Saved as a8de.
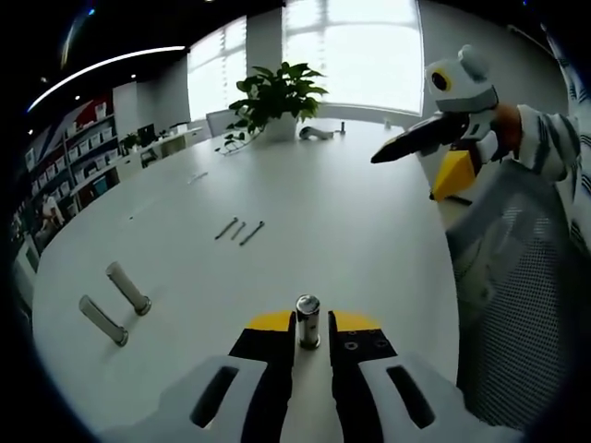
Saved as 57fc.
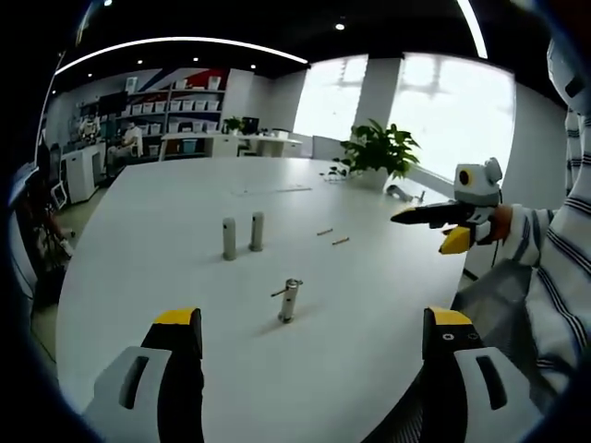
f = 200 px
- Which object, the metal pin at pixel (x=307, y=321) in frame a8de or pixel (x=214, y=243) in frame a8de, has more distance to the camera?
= pixel (x=214, y=243) in frame a8de
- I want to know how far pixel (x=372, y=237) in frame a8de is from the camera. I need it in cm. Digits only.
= 24.9
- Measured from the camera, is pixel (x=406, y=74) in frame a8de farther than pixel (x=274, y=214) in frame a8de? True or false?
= True
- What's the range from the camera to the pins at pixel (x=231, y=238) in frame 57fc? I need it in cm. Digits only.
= 27.6
